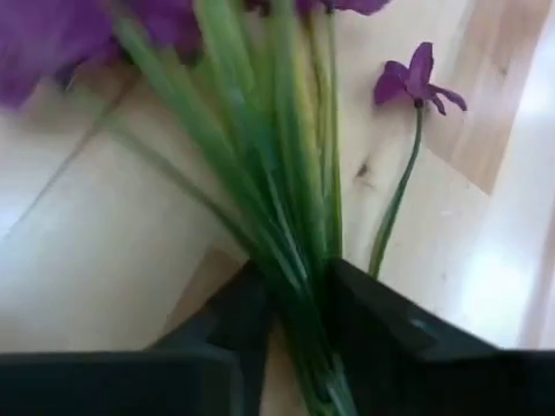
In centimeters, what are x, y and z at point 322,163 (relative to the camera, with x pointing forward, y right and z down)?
(11.0, 1.3, -1.3)

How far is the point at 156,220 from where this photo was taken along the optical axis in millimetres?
93

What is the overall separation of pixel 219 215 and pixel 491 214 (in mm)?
104

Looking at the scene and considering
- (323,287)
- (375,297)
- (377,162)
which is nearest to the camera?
(375,297)

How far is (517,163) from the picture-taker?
0.498 ft

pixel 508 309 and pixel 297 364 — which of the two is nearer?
pixel 297 364

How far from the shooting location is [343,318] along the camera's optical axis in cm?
8.9

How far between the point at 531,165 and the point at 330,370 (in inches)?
4.79

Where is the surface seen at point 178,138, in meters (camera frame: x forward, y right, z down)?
(0.097, -0.026, -0.018)

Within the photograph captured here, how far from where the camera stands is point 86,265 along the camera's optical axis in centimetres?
8.6

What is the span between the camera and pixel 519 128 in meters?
0.156

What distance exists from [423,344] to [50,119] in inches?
3.64

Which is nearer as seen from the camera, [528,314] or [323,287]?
[323,287]

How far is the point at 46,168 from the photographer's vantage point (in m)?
0.085

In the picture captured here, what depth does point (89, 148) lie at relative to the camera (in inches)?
3.51

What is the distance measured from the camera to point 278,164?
10.1 cm

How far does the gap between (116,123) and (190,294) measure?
0.153ft

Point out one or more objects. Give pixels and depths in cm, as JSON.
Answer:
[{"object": "close purple flowers", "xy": [16, 46], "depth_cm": 7.9}, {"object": "pale worktop", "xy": [27, 277], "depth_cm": 8.1}]
